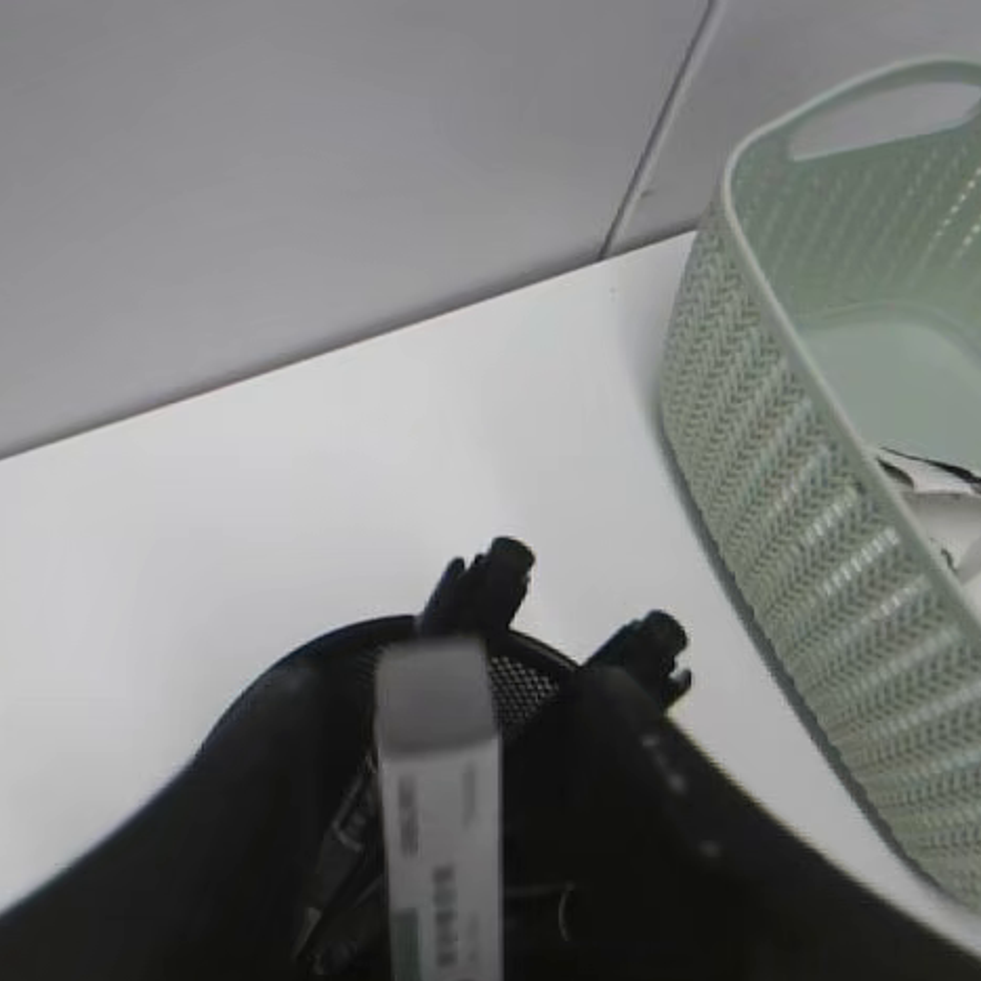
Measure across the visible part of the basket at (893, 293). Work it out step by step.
Actual size ≈ 18.9 cm
Edges: (878, 74), (878, 816)
Size in the image = 816 - 74 = 742 px
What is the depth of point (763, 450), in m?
0.255
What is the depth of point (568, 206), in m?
0.326
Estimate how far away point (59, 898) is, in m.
0.074
